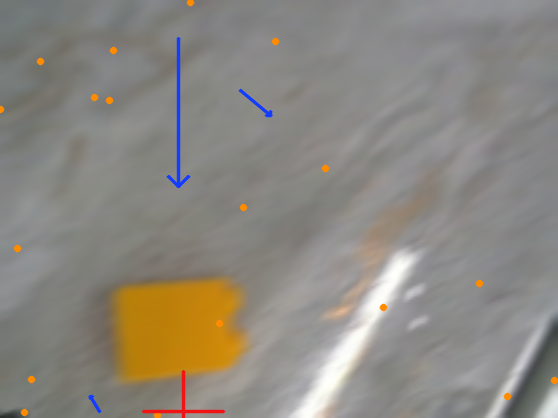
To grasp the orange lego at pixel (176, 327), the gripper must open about 3.9cm.
